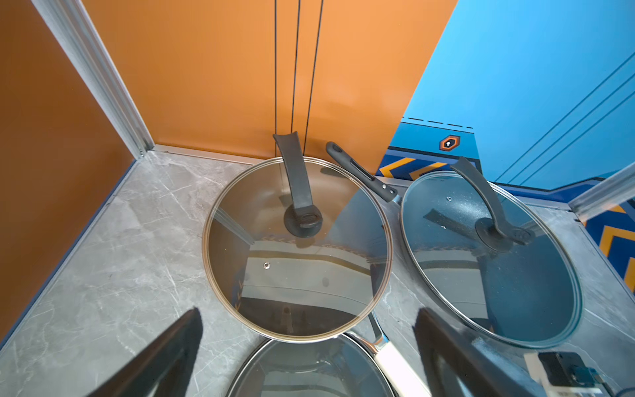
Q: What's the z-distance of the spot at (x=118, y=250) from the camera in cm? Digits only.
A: 40.5
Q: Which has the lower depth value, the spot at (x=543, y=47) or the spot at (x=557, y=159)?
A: spot at (x=543, y=47)
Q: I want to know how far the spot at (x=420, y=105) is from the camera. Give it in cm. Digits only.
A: 46.1
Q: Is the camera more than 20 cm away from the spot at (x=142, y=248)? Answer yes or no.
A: Yes
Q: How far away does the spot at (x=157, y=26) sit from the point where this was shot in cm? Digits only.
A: 38.5
